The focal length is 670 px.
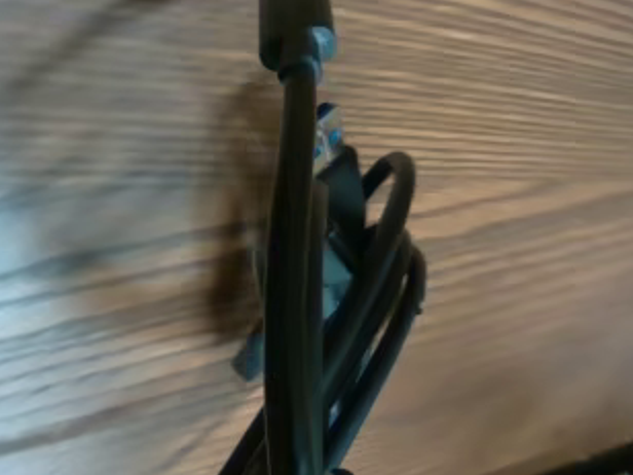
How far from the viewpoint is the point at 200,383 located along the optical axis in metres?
0.21

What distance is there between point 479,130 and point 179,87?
9.9 centimetres

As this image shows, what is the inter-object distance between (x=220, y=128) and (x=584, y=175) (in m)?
0.15

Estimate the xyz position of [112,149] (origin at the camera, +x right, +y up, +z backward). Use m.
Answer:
(-0.047, 0.020, -0.154)

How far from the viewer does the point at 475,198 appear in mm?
228

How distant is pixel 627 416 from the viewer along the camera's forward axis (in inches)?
16.57

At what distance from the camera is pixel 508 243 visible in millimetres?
252

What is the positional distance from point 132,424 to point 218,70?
0.12 meters

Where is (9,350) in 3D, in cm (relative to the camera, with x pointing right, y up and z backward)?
(-7.9, -2.9, -17.0)

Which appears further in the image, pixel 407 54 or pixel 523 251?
pixel 523 251

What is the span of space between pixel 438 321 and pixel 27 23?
179 mm

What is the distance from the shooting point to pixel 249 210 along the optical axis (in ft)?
0.60

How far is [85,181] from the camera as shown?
155mm

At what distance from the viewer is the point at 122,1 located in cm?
13.7

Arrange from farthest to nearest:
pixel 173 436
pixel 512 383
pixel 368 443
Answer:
pixel 512 383 > pixel 368 443 > pixel 173 436

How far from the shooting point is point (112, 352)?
187mm

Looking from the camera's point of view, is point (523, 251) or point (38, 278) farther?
point (523, 251)

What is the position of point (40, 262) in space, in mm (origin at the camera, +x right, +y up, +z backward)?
(-67, -6, -161)

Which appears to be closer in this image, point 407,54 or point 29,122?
point 29,122

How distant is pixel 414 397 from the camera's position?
0.921 feet

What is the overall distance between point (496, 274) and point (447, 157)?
70 millimetres

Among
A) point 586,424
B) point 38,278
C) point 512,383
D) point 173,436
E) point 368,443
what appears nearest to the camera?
point 38,278

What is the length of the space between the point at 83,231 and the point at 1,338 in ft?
0.12
